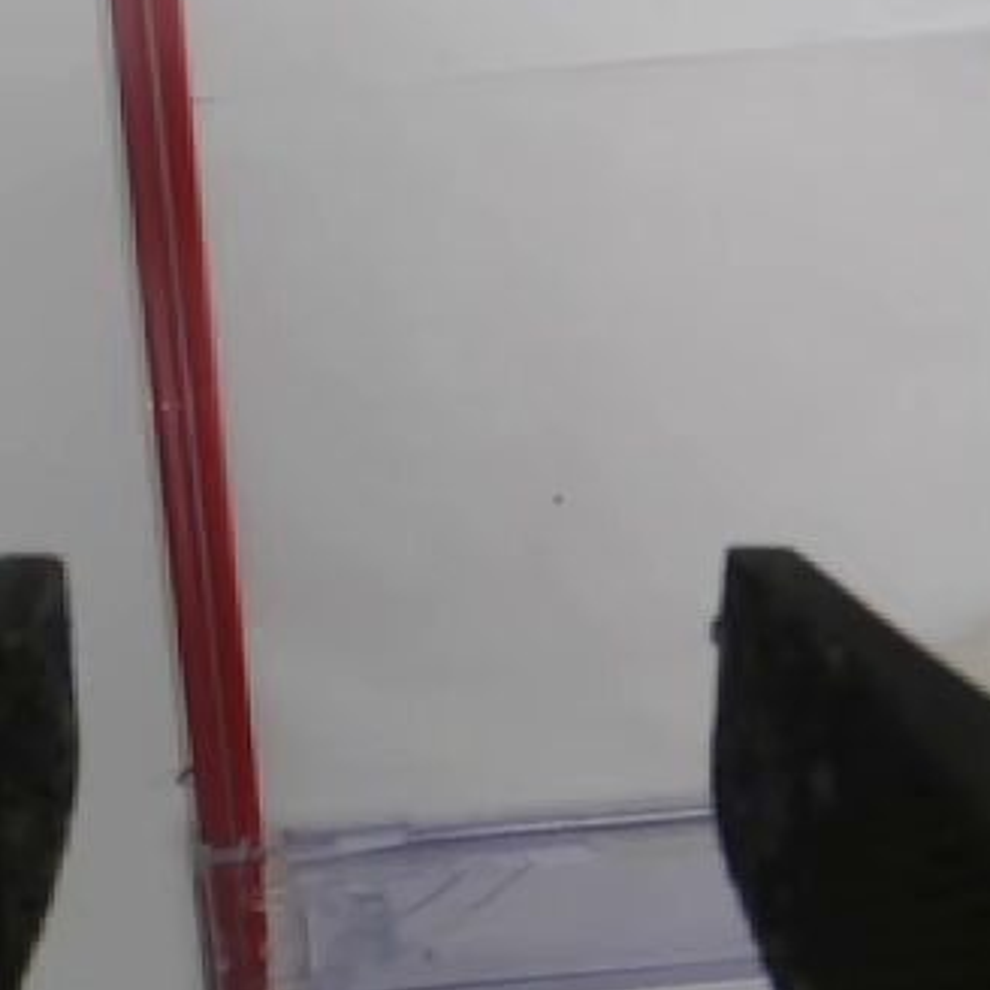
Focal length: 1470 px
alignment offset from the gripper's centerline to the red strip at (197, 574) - Left: 3 cm, down: 6 cm
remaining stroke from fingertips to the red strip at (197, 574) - 11 cm
